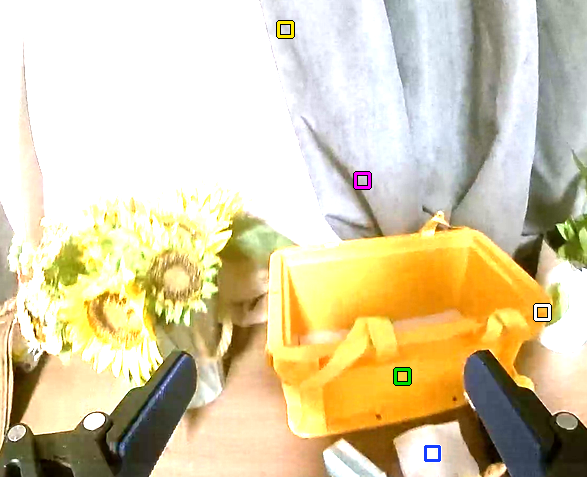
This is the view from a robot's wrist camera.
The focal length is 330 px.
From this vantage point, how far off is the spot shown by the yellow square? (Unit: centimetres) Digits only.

35.4

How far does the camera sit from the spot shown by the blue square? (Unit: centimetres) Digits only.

25.9

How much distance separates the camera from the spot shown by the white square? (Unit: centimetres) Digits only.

24.9

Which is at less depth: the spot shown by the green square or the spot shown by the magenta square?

spot shown by the green square

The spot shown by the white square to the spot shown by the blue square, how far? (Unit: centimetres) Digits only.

18.6

